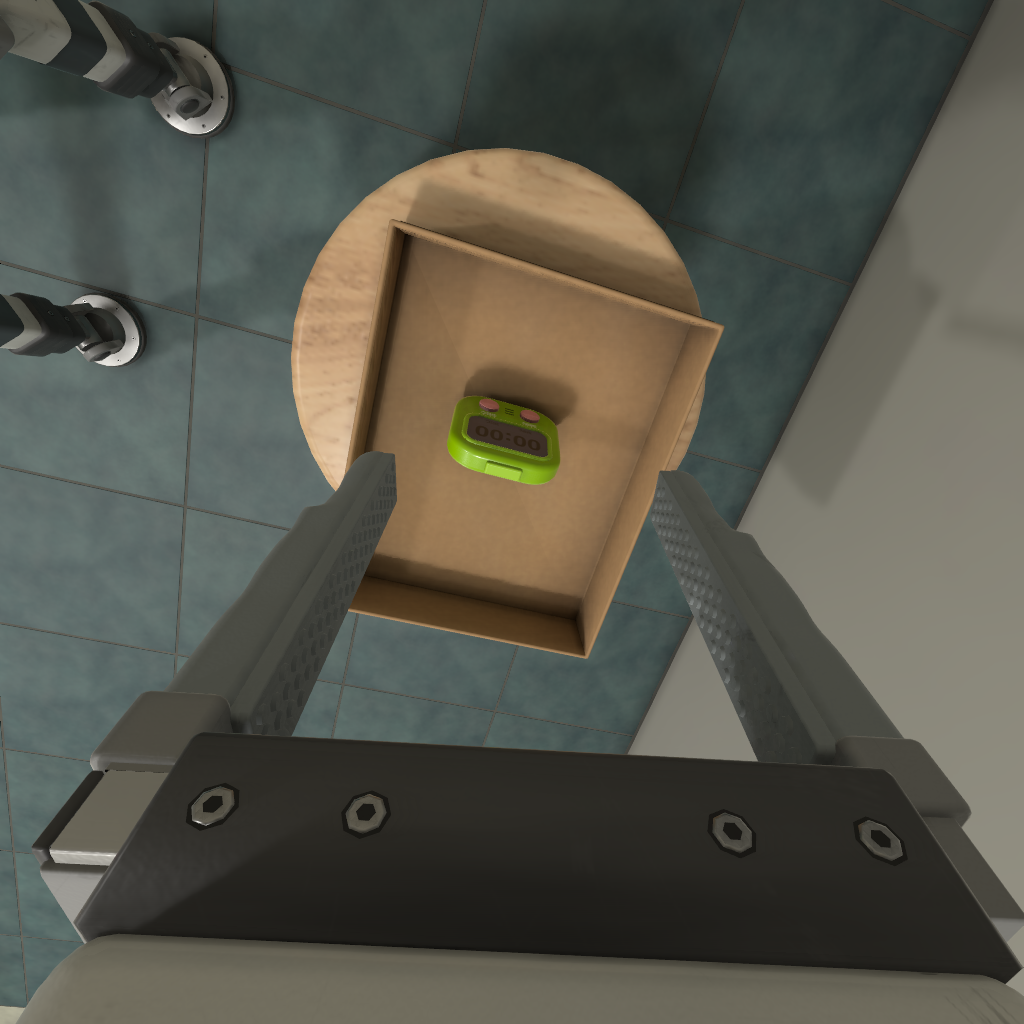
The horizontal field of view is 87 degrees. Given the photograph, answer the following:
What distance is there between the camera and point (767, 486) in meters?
0.879

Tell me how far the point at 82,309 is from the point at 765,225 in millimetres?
924

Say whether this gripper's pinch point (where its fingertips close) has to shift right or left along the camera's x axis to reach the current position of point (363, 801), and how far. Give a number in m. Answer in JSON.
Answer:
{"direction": "left", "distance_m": 0.019}

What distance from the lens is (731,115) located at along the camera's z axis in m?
0.695

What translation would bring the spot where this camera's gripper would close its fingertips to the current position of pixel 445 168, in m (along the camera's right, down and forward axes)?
(-0.044, -0.197, 0.150)

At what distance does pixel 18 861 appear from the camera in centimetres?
114.8

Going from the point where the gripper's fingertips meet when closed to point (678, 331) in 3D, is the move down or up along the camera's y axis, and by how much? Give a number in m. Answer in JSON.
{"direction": "up", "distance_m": 0.114}

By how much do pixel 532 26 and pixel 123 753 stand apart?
33.56 inches

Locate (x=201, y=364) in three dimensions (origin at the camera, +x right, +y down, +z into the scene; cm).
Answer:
(-45.2, -21.5, 77.6)

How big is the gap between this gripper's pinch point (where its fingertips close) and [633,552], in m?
0.804

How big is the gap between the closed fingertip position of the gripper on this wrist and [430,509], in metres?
0.242

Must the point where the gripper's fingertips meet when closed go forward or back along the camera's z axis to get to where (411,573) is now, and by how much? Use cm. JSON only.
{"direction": "forward", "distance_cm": 25.3}

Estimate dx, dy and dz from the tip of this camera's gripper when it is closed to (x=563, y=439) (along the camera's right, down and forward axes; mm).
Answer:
(33, -44, 217)

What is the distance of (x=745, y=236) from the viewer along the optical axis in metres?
0.752

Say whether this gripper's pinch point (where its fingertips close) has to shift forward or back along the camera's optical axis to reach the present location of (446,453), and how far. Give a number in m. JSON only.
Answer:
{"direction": "forward", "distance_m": 0.216}

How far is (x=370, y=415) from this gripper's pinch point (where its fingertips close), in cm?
23.3

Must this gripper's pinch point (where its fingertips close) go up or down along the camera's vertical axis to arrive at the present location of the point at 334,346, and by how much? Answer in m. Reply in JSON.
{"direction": "up", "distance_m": 0.102}

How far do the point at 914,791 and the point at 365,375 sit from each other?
30.5cm

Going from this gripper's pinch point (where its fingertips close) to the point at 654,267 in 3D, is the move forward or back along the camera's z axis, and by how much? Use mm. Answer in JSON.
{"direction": "forward", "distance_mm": 179}

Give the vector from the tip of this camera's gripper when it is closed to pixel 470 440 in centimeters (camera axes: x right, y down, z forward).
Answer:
(-2.9, -3.4, 14.4)
